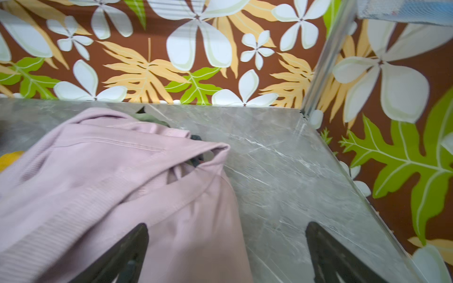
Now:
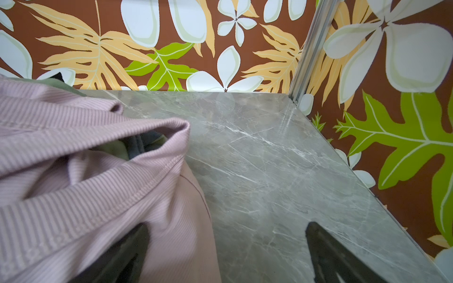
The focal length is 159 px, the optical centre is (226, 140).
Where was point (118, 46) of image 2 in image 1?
[161, 70]
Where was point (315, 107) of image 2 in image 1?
[324, 122]
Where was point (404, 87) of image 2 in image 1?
[394, 116]
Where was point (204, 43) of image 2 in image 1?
[229, 67]
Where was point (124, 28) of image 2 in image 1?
[167, 57]
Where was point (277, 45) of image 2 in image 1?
[291, 69]
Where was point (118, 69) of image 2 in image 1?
[159, 87]
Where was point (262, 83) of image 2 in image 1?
[277, 99]
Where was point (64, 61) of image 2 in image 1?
[120, 81]
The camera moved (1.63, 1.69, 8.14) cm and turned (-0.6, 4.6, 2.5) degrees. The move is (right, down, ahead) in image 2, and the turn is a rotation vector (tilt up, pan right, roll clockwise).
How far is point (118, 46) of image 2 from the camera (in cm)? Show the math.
In image 1: (161, 70)
Lens distortion: small, but non-square pixels can throw off triangulation
Estimated depth ≈ 38.4 cm
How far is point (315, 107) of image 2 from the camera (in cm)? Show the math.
In image 1: (324, 122)
Lens distortion: small
Corrected for the turn = (324, 122) rotated by (0.6, -4.6, -2.5) degrees = (306, 117)
Shift in y = 117 - 107 = 10 px
Pixels from centre = 117 - 140 = -23 px
Depth = (focal length · move down - pixels from centre · move ahead) / shift = (159 · 1.69 - (-23) · 8.14) / 10 = (268.71 - (-187.22)) / 10 = 455.93 / 10 = 45.6 cm
